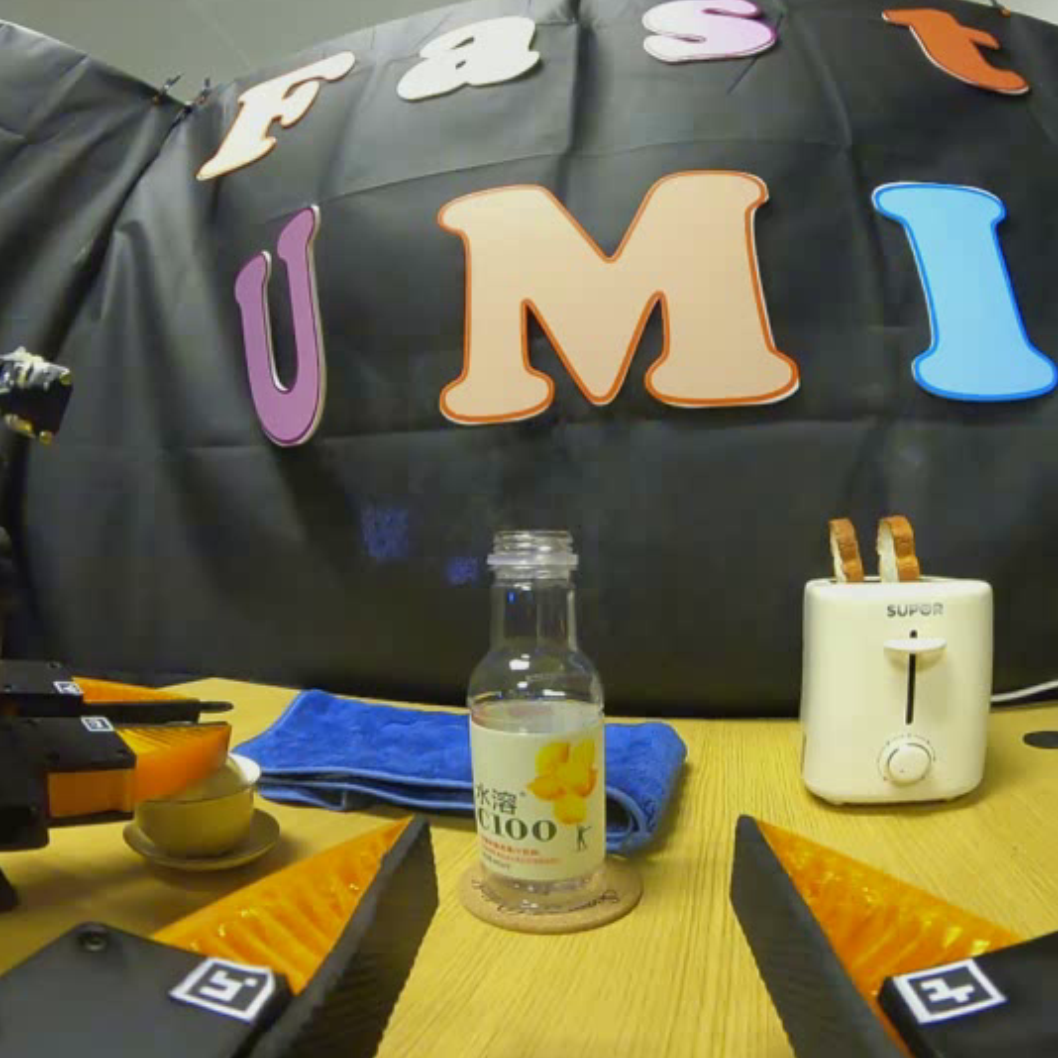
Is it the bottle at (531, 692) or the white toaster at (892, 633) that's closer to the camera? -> bottle
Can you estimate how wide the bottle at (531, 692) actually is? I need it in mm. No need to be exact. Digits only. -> 57
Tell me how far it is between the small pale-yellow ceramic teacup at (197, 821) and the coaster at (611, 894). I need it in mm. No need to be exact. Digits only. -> 224
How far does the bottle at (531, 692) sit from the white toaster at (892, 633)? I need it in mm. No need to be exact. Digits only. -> 229
